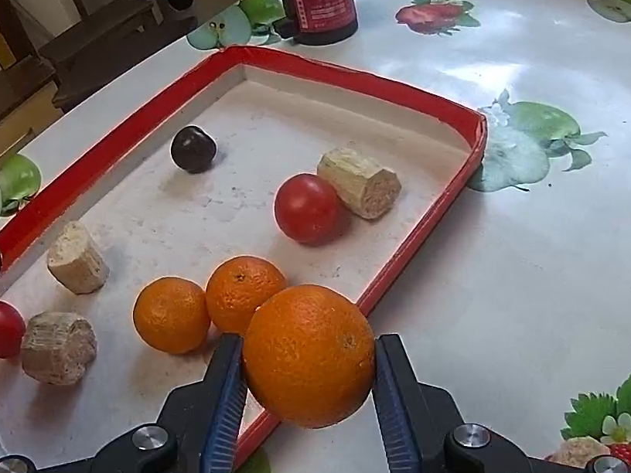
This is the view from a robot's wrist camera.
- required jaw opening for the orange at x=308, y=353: 0.031m
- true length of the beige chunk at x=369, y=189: 0.042m
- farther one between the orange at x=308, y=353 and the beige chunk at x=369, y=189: the beige chunk
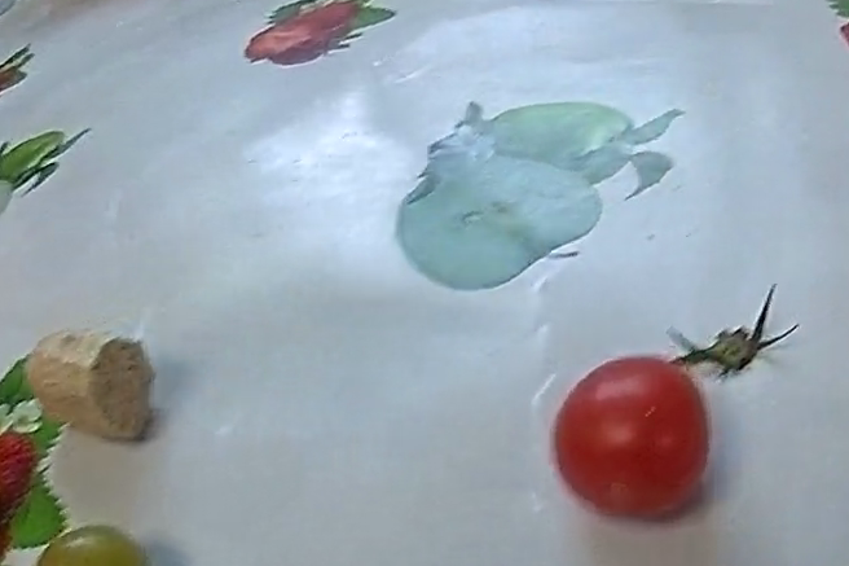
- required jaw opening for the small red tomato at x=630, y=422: 0.030m
